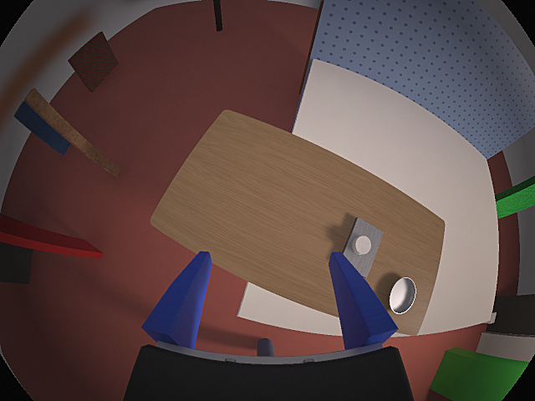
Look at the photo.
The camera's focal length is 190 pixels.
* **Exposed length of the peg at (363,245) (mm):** 12
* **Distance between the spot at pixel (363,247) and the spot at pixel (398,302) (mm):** 150
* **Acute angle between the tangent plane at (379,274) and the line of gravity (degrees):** 90
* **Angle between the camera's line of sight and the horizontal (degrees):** 72
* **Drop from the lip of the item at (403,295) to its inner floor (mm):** 11
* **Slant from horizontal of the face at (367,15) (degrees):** 90
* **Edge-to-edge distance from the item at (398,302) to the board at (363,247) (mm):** 62
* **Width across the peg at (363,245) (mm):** 31
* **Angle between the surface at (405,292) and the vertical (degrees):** 90
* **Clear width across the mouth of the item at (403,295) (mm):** 70
